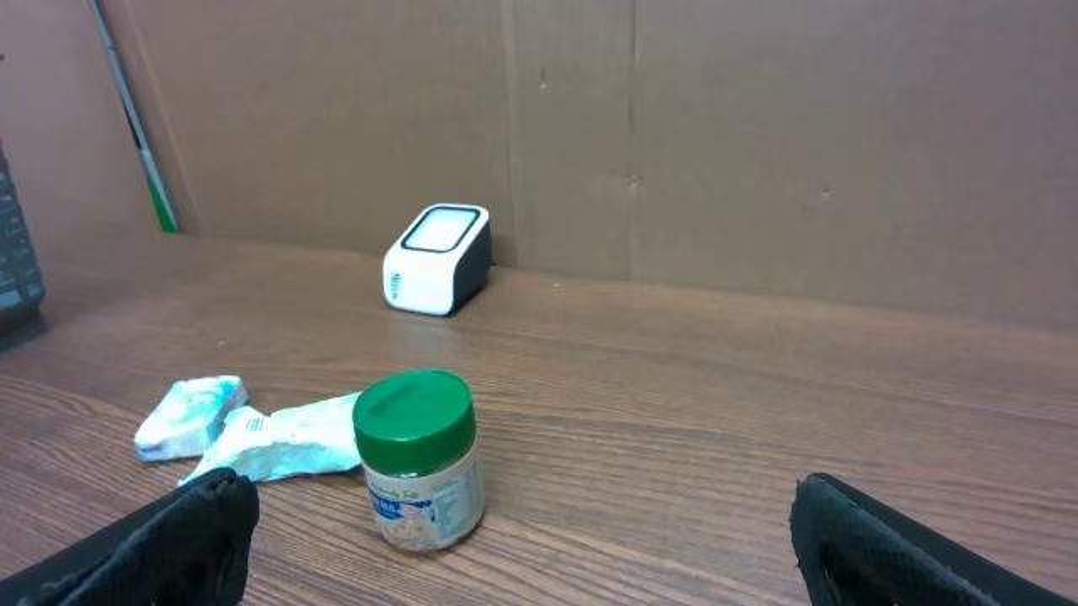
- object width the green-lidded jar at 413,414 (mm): 59
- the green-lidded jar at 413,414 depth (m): 0.292
